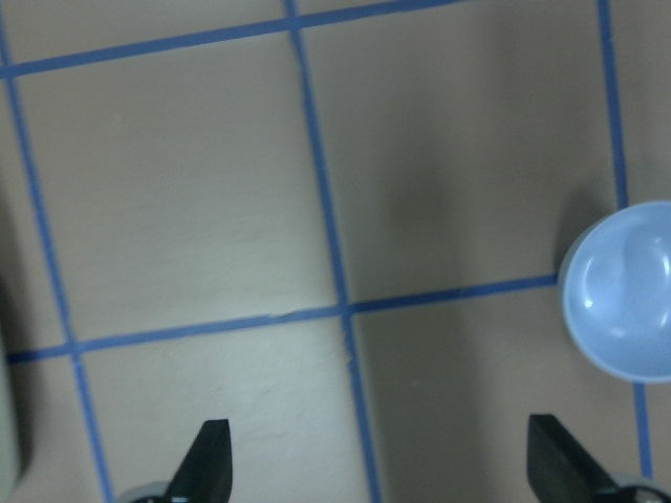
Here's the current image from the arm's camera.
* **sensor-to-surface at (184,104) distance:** 397 mm
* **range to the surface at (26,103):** 398 mm
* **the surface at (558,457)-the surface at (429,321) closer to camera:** The surface at (558,457)
